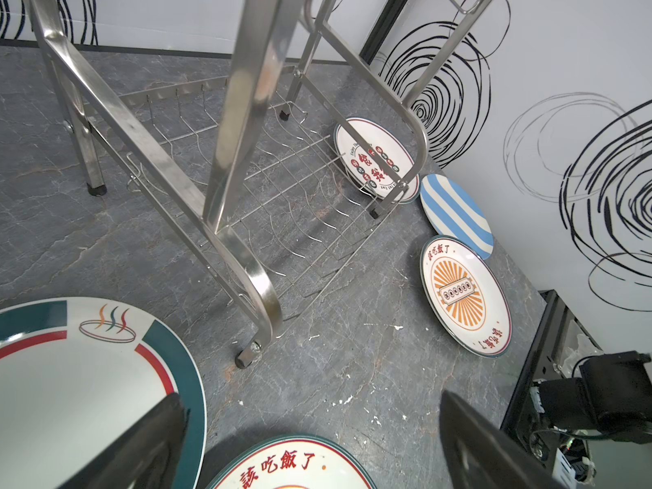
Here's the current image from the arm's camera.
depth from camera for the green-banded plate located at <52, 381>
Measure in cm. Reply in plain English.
The camera is separated from the green-banded plate located at <52, 381> by 19.6 cm.

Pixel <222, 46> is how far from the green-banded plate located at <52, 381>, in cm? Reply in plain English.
The actual distance between the green-banded plate located at <52, 381> and pixel <222, 46> is close to 54.0 cm.

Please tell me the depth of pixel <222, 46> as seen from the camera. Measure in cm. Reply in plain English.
The camera sees pixel <222, 46> at a depth of 50.6 cm.

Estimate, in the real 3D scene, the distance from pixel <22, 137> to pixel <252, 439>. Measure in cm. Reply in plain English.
Taking depth into account, pixel <22, 137> and pixel <252, 439> are 36.5 cm apart.

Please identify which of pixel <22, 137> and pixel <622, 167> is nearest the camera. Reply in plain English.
Between pixel <622, 167> and pixel <22, 137>, the nearer to the camera turns out to be pixel <22, 137>.

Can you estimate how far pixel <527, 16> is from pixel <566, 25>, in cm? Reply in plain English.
Taking depth into account, pixel <566, 25> and pixel <527, 16> are 6.9 cm apart.

